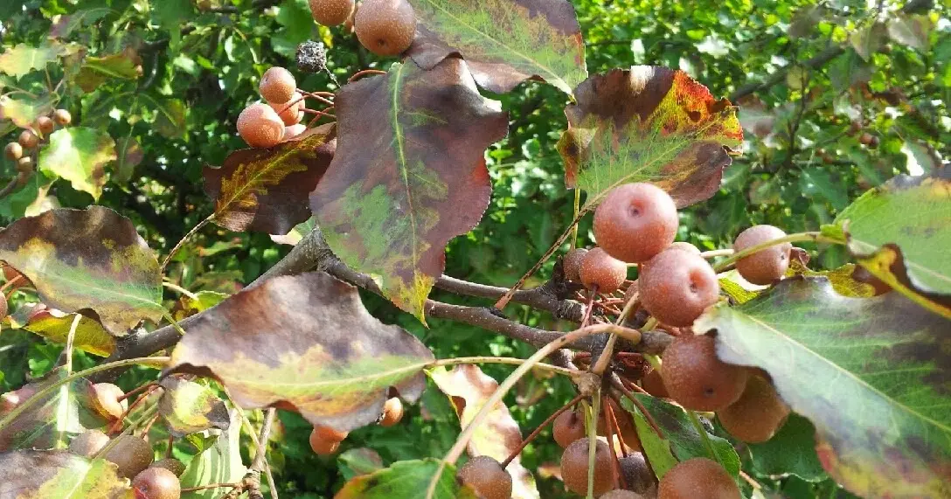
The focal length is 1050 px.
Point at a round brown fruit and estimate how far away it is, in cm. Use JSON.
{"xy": [700, 375], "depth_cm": 21.3}
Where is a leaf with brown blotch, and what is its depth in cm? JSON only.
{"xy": [304, 351], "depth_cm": 22.8}
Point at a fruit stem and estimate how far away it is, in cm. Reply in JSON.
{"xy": [540, 429], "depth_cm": 28.2}
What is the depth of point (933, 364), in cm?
20.9
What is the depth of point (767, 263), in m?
0.252
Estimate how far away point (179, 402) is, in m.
0.321
